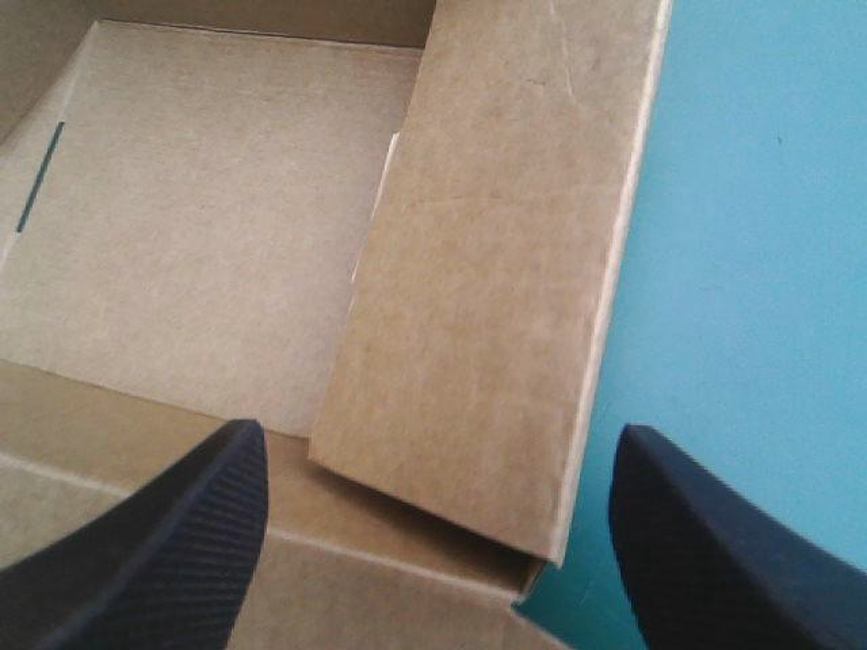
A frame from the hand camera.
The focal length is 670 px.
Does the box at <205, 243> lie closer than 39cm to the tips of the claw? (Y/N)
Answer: Y
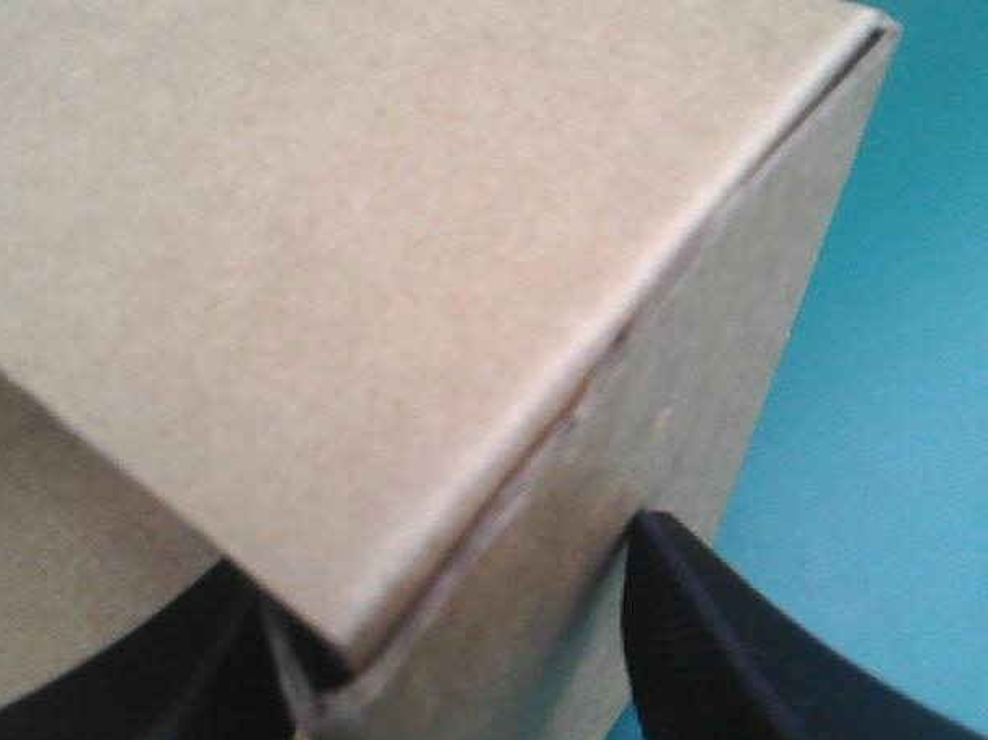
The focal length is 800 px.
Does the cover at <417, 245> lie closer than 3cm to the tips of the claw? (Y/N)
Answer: N
